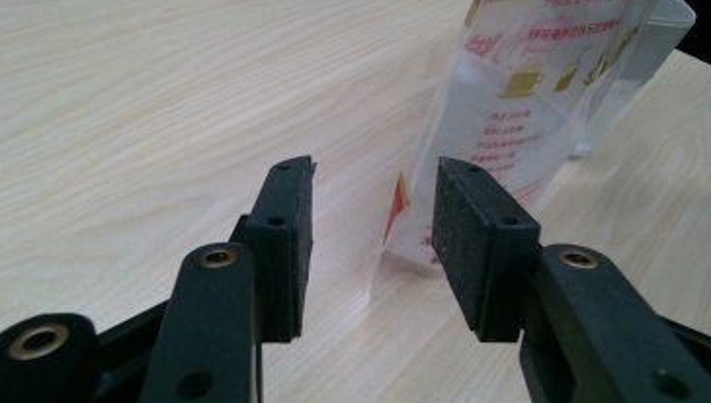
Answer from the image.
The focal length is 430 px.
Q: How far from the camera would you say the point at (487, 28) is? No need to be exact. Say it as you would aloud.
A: five inches
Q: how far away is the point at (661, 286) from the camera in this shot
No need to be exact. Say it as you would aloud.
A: ten inches
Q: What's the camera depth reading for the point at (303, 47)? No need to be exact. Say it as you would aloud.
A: thirteen inches
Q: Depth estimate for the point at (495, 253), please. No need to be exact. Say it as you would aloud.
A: three inches
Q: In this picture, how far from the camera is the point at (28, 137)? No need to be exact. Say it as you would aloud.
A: nine inches
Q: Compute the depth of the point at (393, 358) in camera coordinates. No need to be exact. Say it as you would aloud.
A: seven inches
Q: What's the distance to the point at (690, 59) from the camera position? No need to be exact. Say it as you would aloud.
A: eighteen inches
